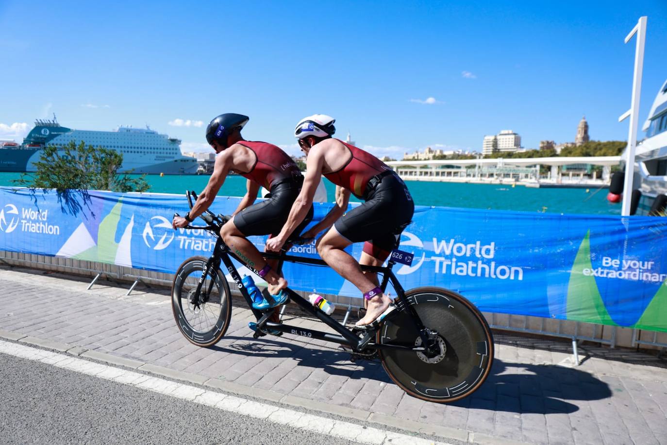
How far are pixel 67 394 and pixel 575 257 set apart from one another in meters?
4.64

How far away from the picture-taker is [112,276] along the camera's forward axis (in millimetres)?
7371

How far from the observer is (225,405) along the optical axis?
135 inches

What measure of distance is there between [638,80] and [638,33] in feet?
2.15

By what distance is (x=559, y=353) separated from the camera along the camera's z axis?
472cm

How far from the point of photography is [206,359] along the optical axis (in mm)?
4340

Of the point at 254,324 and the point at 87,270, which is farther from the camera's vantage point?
the point at 87,270

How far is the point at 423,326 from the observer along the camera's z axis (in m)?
3.49

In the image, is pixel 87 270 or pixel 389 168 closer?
pixel 389 168

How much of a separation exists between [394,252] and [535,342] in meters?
2.54

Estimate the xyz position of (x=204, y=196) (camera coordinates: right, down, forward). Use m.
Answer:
(-1.15, -0.24, 4.19)

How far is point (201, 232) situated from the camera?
6234 mm

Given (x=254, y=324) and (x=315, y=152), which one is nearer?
(x=315, y=152)

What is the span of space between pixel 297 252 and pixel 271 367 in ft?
5.75

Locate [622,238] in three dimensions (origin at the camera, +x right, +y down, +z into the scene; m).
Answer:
(2.76, 0.16, 4.51)

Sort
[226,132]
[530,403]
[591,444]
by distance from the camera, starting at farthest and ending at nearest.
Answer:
[226,132], [530,403], [591,444]

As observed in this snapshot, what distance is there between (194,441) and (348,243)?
1639 mm

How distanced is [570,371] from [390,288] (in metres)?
1.89

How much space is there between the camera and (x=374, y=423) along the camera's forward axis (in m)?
3.22

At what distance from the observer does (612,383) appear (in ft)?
13.1

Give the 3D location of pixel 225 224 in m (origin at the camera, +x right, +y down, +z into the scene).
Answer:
(-0.97, 0.02, 4.20)

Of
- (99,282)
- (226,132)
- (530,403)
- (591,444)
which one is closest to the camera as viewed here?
(591,444)

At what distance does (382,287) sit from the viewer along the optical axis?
3609 mm
